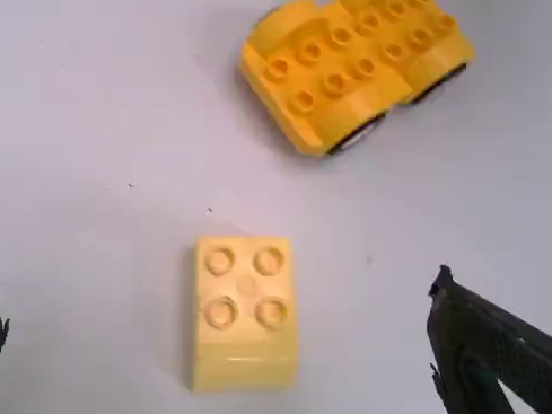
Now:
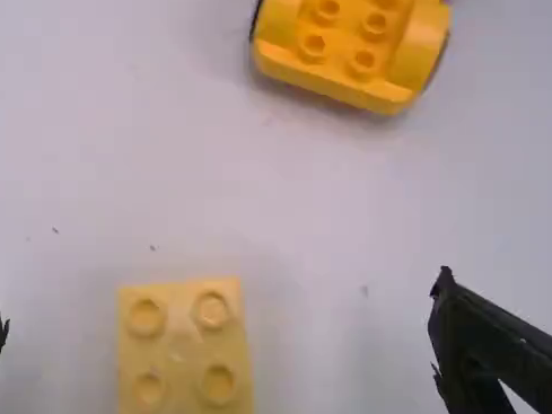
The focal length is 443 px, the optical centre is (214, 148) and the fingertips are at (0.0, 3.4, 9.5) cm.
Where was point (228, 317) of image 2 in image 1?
[281, 266]
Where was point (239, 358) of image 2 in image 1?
[290, 297]
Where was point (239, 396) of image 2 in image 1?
[288, 324]
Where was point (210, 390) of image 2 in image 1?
[267, 317]
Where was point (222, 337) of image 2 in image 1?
[276, 280]
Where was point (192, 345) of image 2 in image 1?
[253, 283]
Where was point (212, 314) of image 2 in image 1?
[269, 263]
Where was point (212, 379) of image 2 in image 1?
[269, 309]
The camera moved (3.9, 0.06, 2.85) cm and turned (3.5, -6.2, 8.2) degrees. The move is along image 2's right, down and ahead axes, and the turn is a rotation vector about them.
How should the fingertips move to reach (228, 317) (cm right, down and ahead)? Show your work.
Match in image 1: (281, 266)
Lens distortion: small
With the camera's turn undone = (281, 266) rotated by (-3.5, 6.2, -8.2) degrees = (352, 284)
Shift in x = 352 - 228 = 124 px
Pixels from centre = 352 - 214 = 138 px
Depth = (focal length * move right - pixels from centre * move ahead) / shift = (443 * 3.9 - 138 * 2.85) / 124 = (1727.7 - 393.3) / 124 = 1334.4 / 124 = 10.8 cm
Right of the camera = (x - centre x) * depth / focal length = (228 - 214) * 10.8 / 443 = 0.3 cm
Down from the camera = (y - centre y) * depth / focal length = (317 - 148) * 10.8 / 443 = 4.1 cm
Offset = (right, down, depth) - fingertips = (0.3, 4.1, 10.8) - (0.0, 3.4, 9.5) = (0.3, 0.7, 1.3) cm
Between the fingers? maybe
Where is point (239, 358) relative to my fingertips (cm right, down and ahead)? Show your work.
Match in image 1: (290, 297)
Lens distortion: small
With the camera's turn undone = (290, 297) rotated by (-3.5, 6.2, -8.2) degrees = (366, 316)
Shift in x = 366 - 239 = 127 px
Pixels from centre = 366 - 214 = 152 px
Depth = (focal length * move right - pixels from centre * move ahead) / shift = (443 * 3.9 - 152 * 2.85) / 127 = (1727.7 - 433.2) / 127 = 1294.5 / 127 = 10.2 cm
Right of the camera = (x - centre x) * depth / focal length = (239 - 214) * 10.2 / 443 = 0.6 cm
Down from the camera = (y - centre y) * depth / focal length = (358 - 148) * 10.2 / 443 = 4.8 cm
Offset = (right, down, depth) - fingertips = (0.6, 4.8, 10.2) - (0.0, 3.4, 9.5) = (0.6, 1.4, 0.7) cm
Between the fingers? maybe
